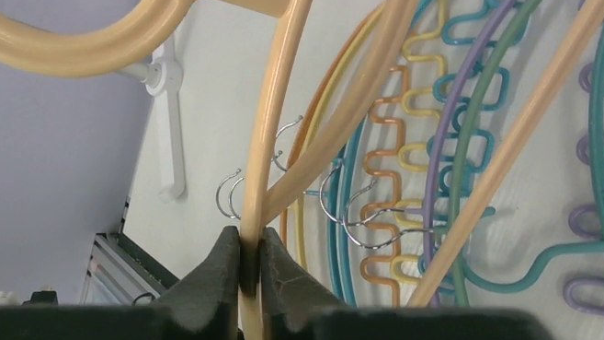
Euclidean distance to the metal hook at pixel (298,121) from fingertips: 29.3 cm
